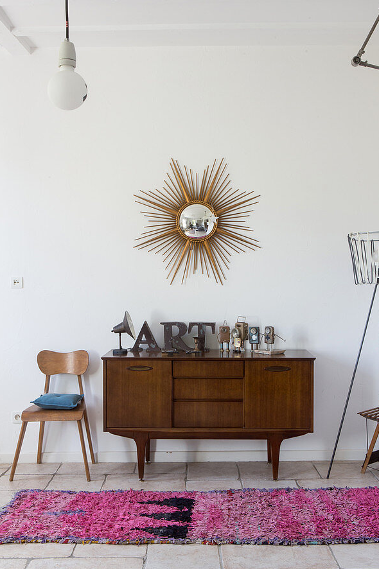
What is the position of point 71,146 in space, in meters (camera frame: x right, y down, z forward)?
(-0.81, -0.96, 3.90)

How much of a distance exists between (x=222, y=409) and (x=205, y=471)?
0.50 metres

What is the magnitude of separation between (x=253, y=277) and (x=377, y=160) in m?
1.18

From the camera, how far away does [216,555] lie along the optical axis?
2602 mm

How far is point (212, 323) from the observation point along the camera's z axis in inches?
149

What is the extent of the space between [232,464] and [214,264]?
1355mm

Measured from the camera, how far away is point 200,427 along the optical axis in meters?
3.49

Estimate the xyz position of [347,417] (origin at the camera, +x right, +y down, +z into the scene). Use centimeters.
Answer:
(108, 91, 386)

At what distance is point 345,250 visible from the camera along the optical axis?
3.85 m

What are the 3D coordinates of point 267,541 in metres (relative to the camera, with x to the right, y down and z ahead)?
(0.37, 1.22, 2.69)

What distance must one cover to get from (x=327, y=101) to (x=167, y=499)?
9.10 ft

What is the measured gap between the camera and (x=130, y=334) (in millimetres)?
3662

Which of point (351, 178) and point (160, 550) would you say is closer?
point (160, 550)

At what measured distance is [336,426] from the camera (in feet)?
12.6

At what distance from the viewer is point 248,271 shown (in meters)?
3.87

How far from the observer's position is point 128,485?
11.3ft

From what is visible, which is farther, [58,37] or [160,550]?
[58,37]

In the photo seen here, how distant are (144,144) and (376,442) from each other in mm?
2640

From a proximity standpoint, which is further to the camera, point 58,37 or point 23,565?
point 58,37

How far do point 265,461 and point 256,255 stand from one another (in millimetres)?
1401

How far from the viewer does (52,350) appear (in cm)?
392
